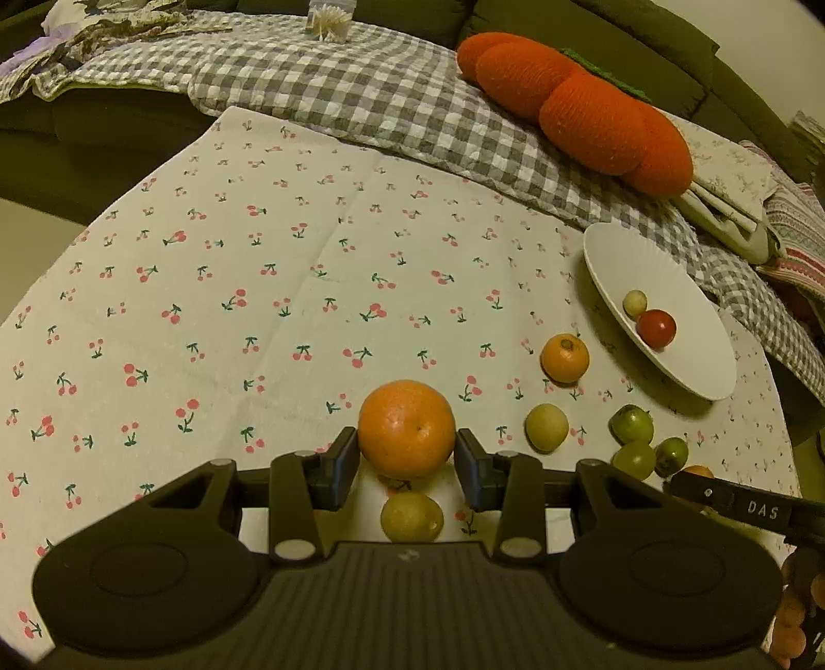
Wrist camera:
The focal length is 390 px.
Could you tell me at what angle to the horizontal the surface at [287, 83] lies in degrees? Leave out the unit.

40

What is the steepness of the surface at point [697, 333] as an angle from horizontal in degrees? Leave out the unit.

29

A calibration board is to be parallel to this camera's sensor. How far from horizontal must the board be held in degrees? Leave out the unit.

40

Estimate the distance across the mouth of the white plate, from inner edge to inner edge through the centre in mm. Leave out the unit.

201

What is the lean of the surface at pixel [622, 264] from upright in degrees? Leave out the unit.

64

